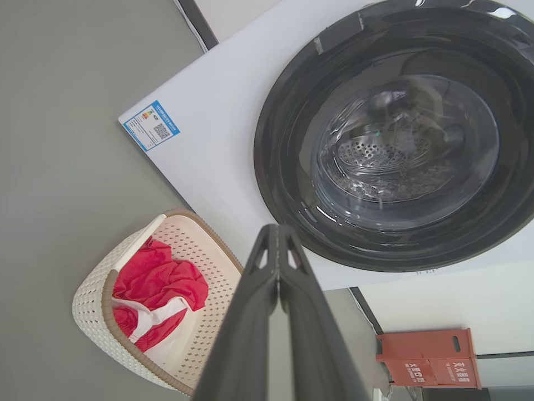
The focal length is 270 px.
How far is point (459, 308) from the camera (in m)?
1.313
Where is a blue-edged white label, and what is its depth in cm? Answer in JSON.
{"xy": [152, 128], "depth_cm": 52.7}
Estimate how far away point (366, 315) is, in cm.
152.2
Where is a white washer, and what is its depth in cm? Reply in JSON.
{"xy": [191, 124], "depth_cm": 49.9}
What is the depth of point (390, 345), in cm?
150.7
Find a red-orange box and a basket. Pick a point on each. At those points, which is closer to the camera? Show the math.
Red-orange box: at (429, 358), depth ≈ 137.9 cm
Basket: at (179, 229), depth ≈ 49.5 cm
Comparison: 49.5 < 137.9
Closer: basket
